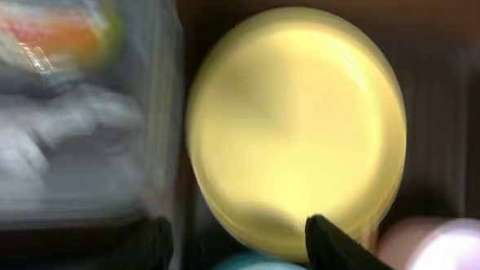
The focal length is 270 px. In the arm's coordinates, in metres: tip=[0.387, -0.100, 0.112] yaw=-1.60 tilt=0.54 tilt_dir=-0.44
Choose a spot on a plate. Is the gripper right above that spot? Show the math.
Plate: at (295, 128)
Spot straight below the gripper: (202, 183)
Offset right in the image: about 0.078 m
Offset up in the image: about 0.044 m
Image right, in the arm's axes = (cos(yaw), sin(yaw)) = (cos(-1.60), sin(-1.60)) = (-0.029, -1.000)
Image up, in the arm's axes = (-sin(yaw), cos(yaw)) = (1.000, -0.029)
Move = offset right * image right + offset up * image up = 0.078 * (-0.029, -1.000) + 0.044 * (1.000, -0.029) = (0.042, -0.079) m
New position = tip + move = (0.387, -0.100) + (0.042, -0.079) = (0.429, -0.179) m
Length of the move = sqrt(0.042^2 + (-0.079)^2) = 0.089 m
Lined up (within 0.02 m)? 0.089 >= 0.02, so no
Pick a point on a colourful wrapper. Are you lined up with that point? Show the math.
Colourful wrapper: at (52, 29)
Spot straight below the gripper: (202, 183)
Offset right in the image: about -0.106 m
Offset up in the image: about 0.108 m
Image right, in the arm's axes = (cos(yaw), sin(yaw)) = (cos(-1.60), sin(-1.60)) = (-0.029, -1.000)
Image up, in the arm's axes = (-sin(yaw), cos(yaw)) = (1.000, -0.029)
Move = offset right * image right + offset up * image up = -0.106 * (-0.029, -1.000) + 0.108 * (1.000, -0.029) = (0.111, 0.103) m
New position = tip + move = (0.387, -0.100) + (0.111, 0.103) = (0.498, 0.003) m
Length of the move = sqrt(0.111^2 + 0.103^2) = 0.151 m
Lined up (within 0.02 m)? 0.151 >= 0.02, so no
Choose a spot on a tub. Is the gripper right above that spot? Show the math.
Tub: at (72, 151)
Spot straight below the gripper: (202, 183)
Offset right in the image: about -0.093 m
Offset up in the image: about 0.023 m
Image right, in the arm's axes = (cos(yaw), sin(yaw)) = (cos(-1.60), sin(-1.60)) = (-0.029, -1.000)
Image up, in the arm's axes = (-sin(yaw), cos(yaw)) = (1.000, -0.029)
Move = offset right * image right + offset up * image up = -0.093 * (-0.029, -1.000) + 0.023 * (1.000, -0.029) = (0.026, 0.092) m
New position = tip + move = (0.387, -0.100) + (0.026, 0.092) = (0.413, -0.008) m
Length of the move = sqrt(0.026^2 + 0.092^2) = 0.096 m
Lined up (within 0.02 m)? 0.096 >= 0.02, so no
